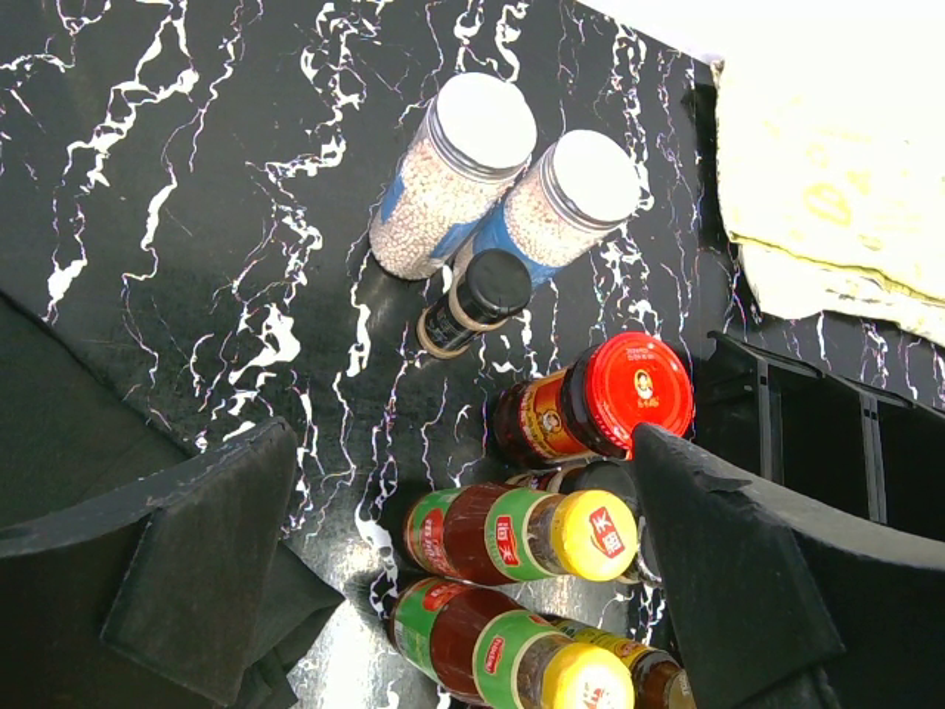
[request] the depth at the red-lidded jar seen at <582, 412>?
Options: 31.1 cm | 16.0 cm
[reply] 31.1 cm
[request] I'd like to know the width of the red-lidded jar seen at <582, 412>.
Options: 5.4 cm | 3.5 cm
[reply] 5.4 cm
